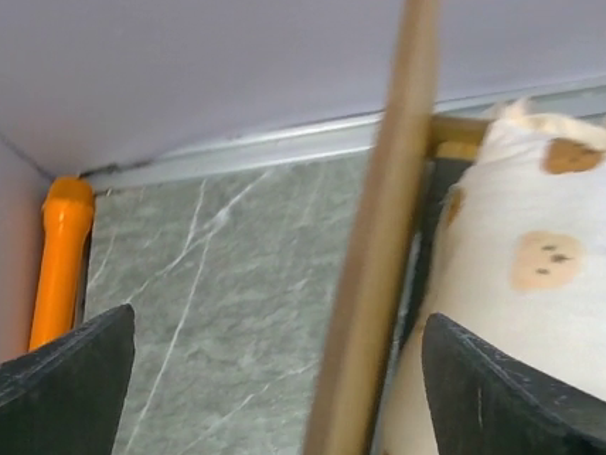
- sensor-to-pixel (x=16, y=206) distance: 515 mm
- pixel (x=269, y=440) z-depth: 425 mm
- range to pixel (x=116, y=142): 540 mm
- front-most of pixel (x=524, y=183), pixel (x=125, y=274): pixel (x=524, y=183)
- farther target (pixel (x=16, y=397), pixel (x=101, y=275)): pixel (x=101, y=275)
